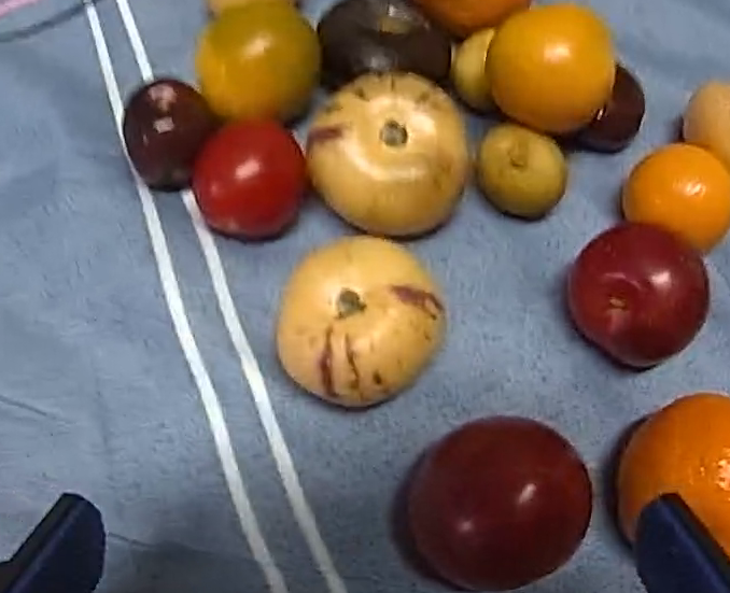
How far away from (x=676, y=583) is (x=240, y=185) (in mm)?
137

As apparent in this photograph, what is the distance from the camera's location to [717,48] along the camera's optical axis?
238mm

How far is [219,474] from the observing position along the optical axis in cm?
15.5

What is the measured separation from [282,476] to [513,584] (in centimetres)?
6.1

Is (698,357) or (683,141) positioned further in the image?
(683,141)

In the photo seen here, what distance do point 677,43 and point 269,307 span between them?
0.197 meters

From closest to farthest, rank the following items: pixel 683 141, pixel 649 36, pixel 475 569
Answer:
1. pixel 475 569
2. pixel 683 141
3. pixel 649 36

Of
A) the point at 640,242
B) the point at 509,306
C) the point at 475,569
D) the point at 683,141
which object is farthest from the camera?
the point at 683,141

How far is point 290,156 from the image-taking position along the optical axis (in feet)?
0.570

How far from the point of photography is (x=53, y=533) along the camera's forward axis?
0.297ft

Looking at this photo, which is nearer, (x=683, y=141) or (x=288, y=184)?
(x=288, y=184)

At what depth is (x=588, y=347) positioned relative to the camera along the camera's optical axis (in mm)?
177

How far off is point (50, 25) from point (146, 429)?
162 millimetres

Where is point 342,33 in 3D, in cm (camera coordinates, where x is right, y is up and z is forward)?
(-0.7, 8.3, 19.7)

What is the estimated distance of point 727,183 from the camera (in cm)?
17.8

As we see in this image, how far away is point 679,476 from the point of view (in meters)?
0.132

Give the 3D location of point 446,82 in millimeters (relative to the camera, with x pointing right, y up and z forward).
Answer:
(27, 70, 208)

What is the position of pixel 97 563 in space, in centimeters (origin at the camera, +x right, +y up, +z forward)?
(-4.7, -4.7, 10.3)

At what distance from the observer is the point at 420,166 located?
171 mm

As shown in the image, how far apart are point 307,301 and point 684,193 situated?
11.2cm

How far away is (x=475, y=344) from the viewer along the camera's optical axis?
0.576 feet

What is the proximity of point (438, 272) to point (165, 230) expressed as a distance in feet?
0.255

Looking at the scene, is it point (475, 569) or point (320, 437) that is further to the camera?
point (320, 437)
